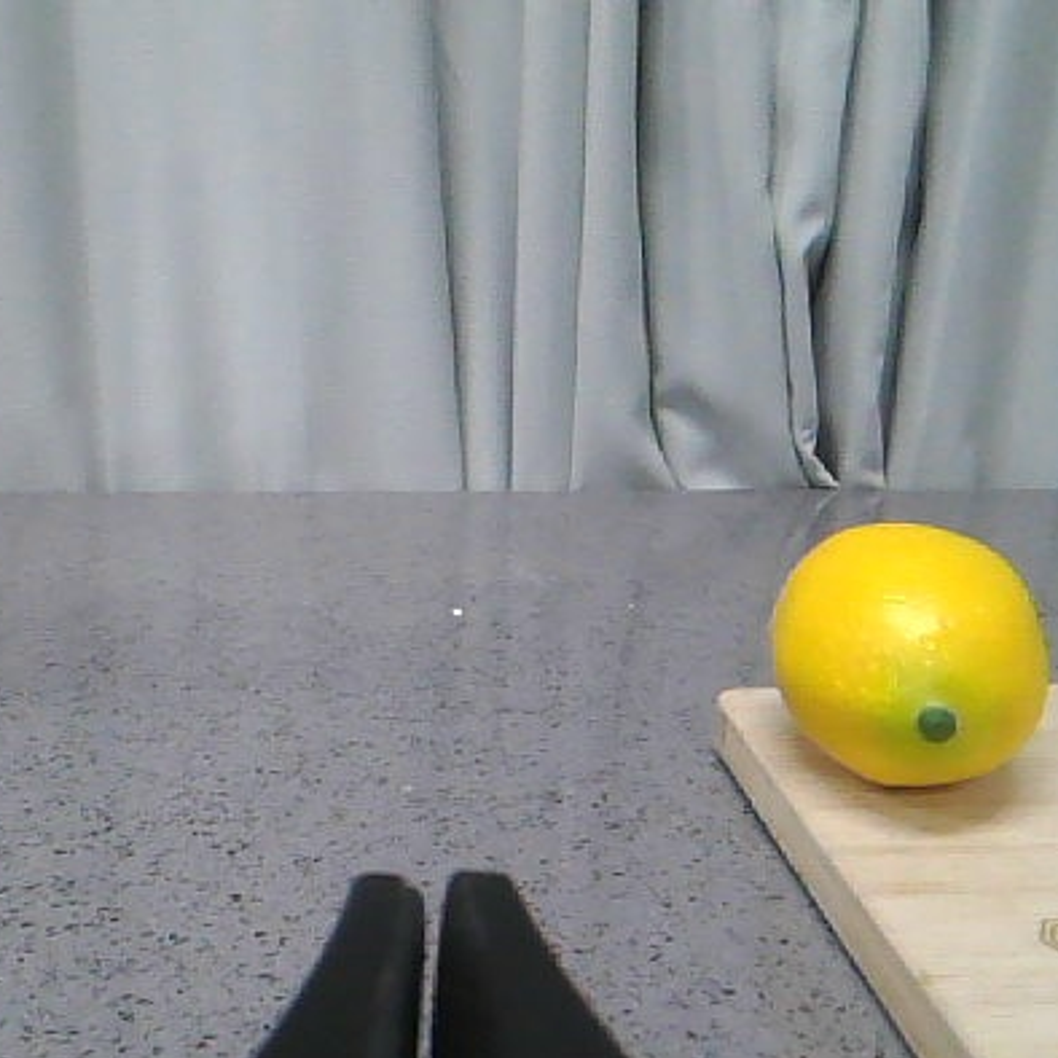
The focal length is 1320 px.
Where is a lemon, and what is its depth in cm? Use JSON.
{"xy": [914, 653], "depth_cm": 30.7}
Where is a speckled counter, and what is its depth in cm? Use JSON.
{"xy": [114, 780], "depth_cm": 38.5}
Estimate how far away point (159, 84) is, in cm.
66.5
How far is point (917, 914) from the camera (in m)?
0.286
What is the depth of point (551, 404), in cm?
71.8
